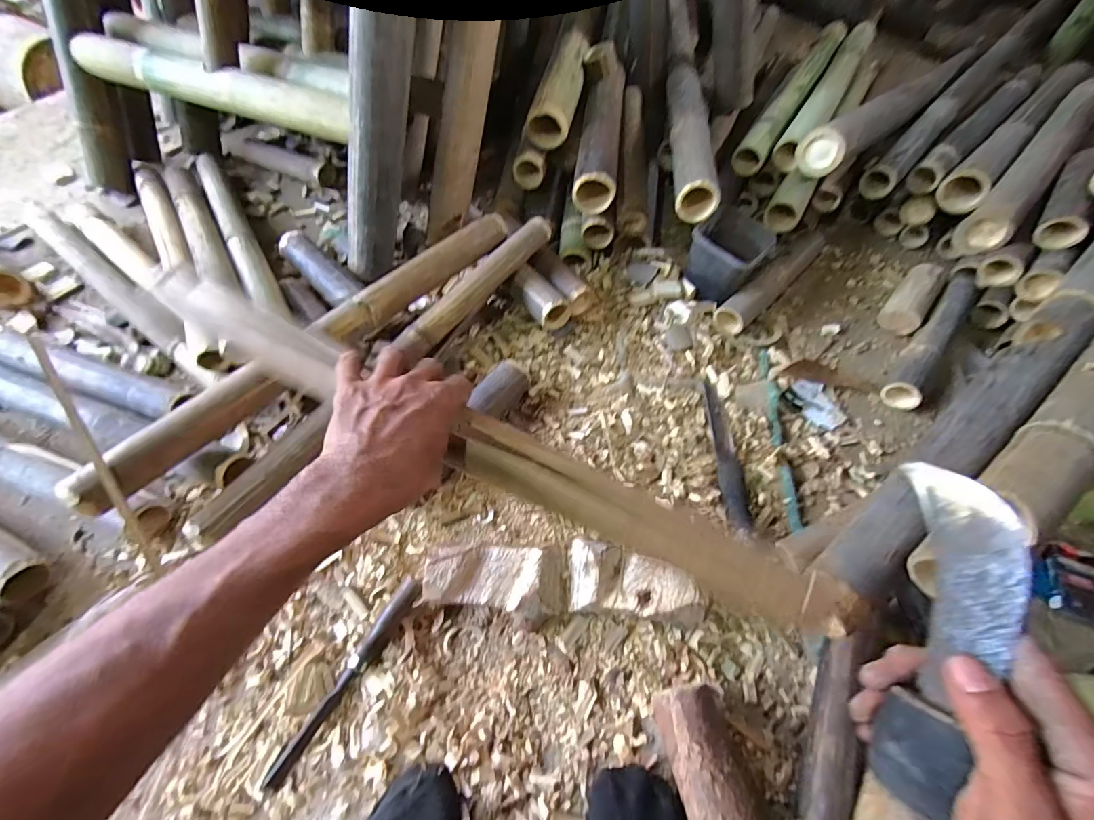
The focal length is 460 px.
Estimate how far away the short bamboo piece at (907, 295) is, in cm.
81.9
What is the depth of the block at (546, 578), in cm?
55.6
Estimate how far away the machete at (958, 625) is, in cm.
24.7
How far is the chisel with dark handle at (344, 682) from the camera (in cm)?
51.5
